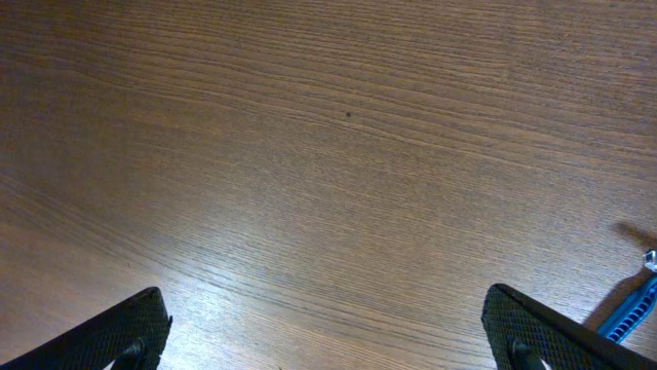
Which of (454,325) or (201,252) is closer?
(454,325)

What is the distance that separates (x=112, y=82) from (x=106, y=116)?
0.033m

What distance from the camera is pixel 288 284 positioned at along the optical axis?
0.289 metres

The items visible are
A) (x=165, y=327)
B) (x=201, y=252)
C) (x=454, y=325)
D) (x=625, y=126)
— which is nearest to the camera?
(x=165, y=327)

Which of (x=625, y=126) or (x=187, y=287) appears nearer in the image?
(x=625, y=126)

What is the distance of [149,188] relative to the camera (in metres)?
0.311

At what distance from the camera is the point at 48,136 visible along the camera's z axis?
13.11 inches

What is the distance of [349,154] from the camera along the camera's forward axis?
0.251 m

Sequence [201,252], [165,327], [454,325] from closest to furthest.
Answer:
[165,327] → [454,325] → [201,252]

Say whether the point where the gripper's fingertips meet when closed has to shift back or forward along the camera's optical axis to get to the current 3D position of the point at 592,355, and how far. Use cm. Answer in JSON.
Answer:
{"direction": "back", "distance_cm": 3.7}

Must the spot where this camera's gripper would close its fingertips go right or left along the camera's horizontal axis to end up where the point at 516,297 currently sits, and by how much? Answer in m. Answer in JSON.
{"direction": "right", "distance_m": 0.047}

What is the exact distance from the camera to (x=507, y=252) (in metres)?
0.234

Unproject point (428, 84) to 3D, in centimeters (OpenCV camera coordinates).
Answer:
(6.7, -6.9, 22.6)

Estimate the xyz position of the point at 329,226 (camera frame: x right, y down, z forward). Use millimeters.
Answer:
(0, 33, 268)

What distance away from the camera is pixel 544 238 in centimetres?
22.5

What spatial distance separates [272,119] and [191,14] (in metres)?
0.107

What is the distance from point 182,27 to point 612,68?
30.2 cm

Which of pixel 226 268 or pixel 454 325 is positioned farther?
pixel 226 268

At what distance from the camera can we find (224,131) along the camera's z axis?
27.7 centimetres

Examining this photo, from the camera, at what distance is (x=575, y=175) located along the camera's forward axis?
0.212m

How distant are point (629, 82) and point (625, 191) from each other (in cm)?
6.6

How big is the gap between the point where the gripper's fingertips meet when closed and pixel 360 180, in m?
0.164

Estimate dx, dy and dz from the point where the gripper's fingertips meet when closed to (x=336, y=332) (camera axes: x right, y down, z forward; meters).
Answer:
(0.007, 0.093, 0.191)

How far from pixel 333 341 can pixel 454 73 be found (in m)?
0.235

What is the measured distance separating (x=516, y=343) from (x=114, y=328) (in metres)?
0.094

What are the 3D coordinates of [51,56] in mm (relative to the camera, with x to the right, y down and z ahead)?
(-262, -122, 311)

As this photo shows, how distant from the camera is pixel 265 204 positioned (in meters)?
0.280
